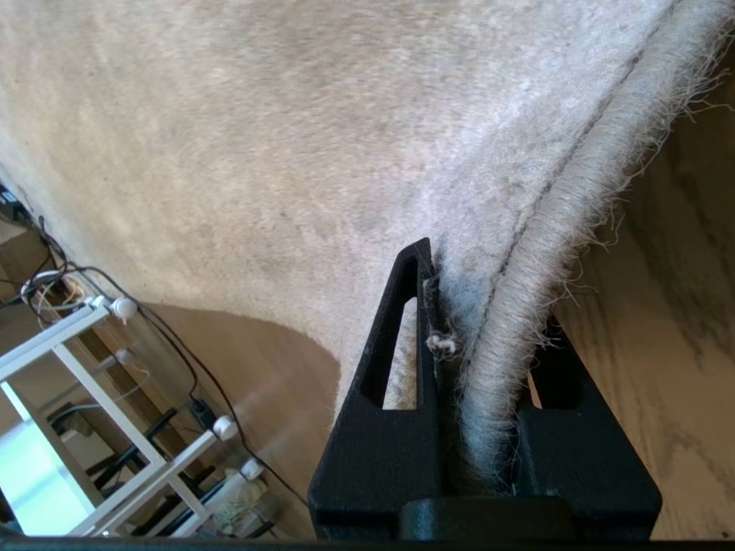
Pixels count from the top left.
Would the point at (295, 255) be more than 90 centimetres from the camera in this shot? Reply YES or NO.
NO

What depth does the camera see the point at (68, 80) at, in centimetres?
That's 57.6 centimetres.

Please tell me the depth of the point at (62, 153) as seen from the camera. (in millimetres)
It's about 785 millimetres away.

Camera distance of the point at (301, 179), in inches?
The depth is 13.8 inches.

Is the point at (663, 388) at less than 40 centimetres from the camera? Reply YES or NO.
YES

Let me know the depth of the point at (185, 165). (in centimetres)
That's 48.1 centimetres.

